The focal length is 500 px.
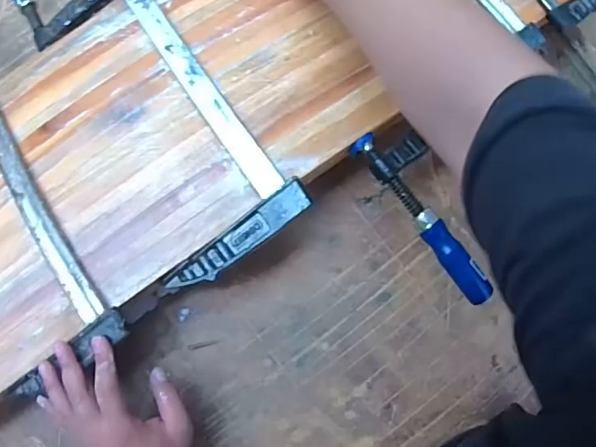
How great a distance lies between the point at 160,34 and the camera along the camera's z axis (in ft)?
1.531

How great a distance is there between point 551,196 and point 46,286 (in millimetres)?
410

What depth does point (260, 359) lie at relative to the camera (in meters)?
0.510

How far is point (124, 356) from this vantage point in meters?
0.497

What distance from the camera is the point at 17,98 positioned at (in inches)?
17.87

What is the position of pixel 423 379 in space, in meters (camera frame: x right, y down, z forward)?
(0.137, 0.171, 0.520)

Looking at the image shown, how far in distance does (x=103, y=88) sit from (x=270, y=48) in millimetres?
172

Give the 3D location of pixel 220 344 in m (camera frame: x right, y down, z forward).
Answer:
(-0.081, 0.126, 0.510)

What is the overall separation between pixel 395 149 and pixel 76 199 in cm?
30.9

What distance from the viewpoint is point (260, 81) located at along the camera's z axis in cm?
47.4

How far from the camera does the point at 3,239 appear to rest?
423mm

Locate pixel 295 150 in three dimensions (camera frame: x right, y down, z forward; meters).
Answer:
(-0.003, -0.067, 0.461)

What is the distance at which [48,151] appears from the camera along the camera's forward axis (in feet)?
1.460

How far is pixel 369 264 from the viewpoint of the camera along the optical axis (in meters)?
0.537

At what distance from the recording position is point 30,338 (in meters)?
0.408
